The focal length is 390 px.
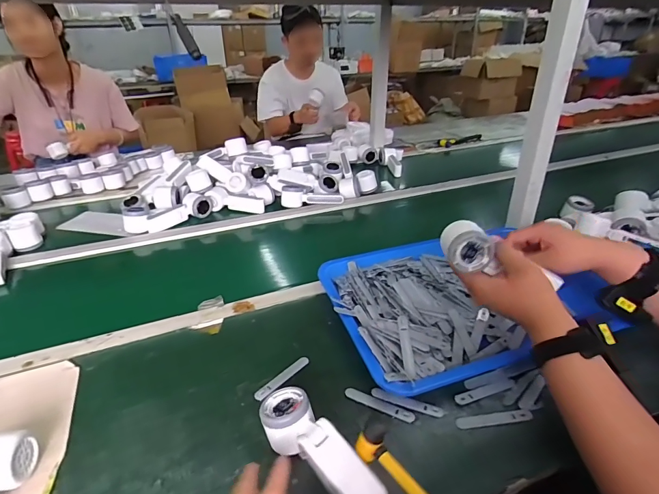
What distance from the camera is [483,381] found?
545mm

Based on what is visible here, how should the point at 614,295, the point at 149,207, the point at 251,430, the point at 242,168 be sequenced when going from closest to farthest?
the point at 251,430 → the point at 614,295 → the point at 149,207 → the point at 242,168

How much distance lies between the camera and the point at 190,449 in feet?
1.54

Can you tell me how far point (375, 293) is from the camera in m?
0.65

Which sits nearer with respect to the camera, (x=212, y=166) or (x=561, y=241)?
(x=561, y=241)

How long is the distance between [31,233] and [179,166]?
37.4 centimetres

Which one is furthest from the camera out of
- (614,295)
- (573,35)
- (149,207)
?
(149,207)

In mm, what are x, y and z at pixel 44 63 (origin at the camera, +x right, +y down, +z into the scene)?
(-1040, -672, 1423)

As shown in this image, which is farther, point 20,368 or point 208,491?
point 20,368

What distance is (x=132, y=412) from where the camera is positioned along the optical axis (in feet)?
1.67

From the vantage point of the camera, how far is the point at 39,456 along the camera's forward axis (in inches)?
17.97

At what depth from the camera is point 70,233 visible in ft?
3.31

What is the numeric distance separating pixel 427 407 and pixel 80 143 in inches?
63.55

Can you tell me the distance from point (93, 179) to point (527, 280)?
1218mm

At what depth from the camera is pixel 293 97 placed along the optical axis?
1.92m

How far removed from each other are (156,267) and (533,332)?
1.05 meters

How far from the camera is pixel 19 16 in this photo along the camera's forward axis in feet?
4.18

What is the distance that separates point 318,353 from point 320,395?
0.07 m

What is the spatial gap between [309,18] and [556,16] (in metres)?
1.25

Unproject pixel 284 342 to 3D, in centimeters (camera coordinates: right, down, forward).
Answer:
(-7.1, 15.1, 61.4)

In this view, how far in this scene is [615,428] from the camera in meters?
0.40

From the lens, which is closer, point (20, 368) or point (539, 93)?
point (20, 368)

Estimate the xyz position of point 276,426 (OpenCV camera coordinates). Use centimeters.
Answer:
(-6.0, 20.2, 43.9)
